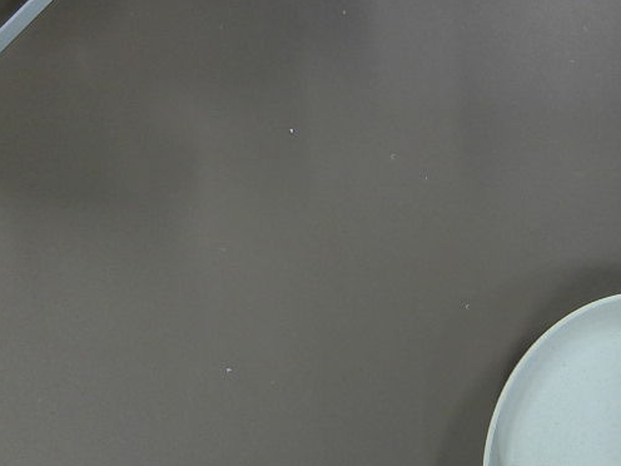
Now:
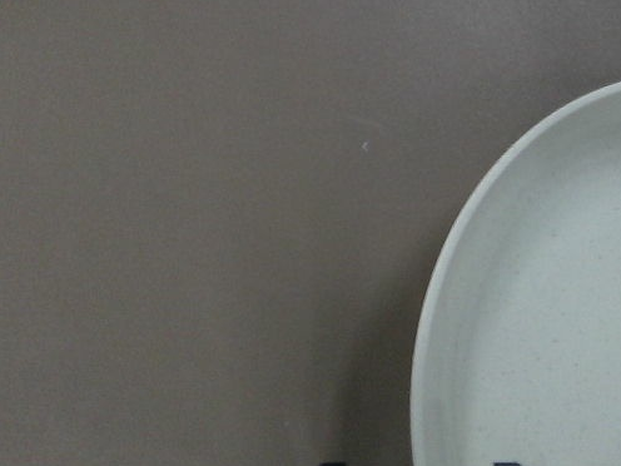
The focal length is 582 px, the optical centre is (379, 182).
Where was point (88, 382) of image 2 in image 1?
[319, 427]
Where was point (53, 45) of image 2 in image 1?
[306, 249]
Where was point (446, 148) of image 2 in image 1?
[505, 312]
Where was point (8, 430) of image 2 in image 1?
[283, 447]
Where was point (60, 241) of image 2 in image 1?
[308, 355]
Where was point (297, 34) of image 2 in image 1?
[431, 243]
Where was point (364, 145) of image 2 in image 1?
[462, 309]
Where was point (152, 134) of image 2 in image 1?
[353, 300]
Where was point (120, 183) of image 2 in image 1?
[337, 326]
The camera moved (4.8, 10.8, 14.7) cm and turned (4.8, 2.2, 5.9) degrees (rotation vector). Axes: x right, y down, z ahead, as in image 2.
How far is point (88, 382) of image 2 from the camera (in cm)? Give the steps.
In image 1: (319, 427)
Lens distortion: small
Corrected for the turn = (319, 427) rotated by (-4.8, -2.2, -5.9) degrees = (323, 494)
Disparity in x = 323 − 88 = 235 px
Pixels from centre = 323 − 379 = -56 px
Depth = (focal length × move right − pixels from centre × move ahead) ÷ disparity = (582 × 4.8 − (-56) × 14.7) ÷ 235 = (2793.6 − (-823.2)) ÷ 235 = 3616.8 ÷ 235 = 15.4 cm
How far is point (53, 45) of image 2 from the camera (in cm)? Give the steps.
In image 1: (306, 249)
Lens distortion: small
Corrected for the turn = (306, 249) rotated by (-4.8, -2.2, -5.9) degrees = (292, 308)
Disparity in y = 308 − 45 = 263 px
Pixels from centre = 308 − 182 = 126 px
Depth = (focal length × move down − pixels from centre × move ahead) ÷ disparity = (582 × 10.8 − 126 × 14.7) ÷ 263 = (6285.6 − 1852.2) ÷ 263 = 4433.4 ÷ 263 = 16.9 cm
